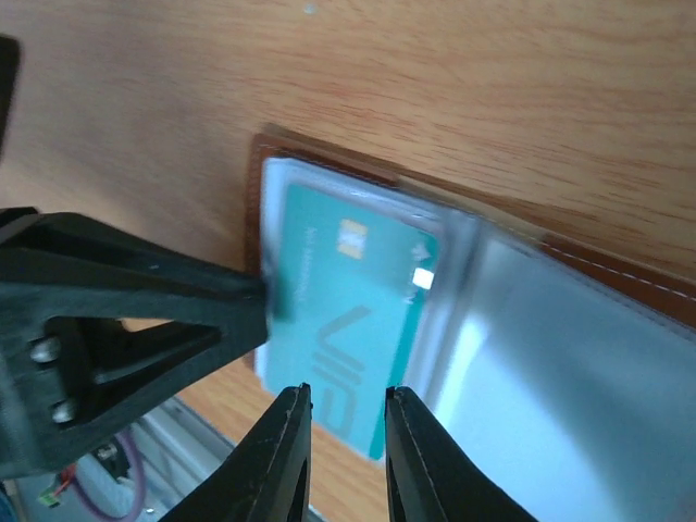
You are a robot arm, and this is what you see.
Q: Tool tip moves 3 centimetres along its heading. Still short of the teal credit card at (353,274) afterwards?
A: yes
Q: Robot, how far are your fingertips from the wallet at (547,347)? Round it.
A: approx. 5 centimetres
